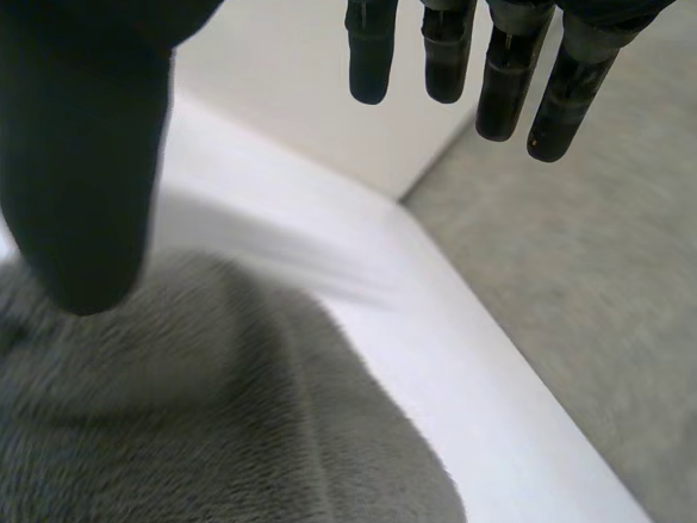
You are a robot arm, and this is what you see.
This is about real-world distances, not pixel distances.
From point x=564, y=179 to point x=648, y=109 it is 144 millimetres.
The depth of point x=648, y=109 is 659 millimetres.
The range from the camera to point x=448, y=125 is 860 millimetres.
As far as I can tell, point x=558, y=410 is 623 millimetres from the camera.
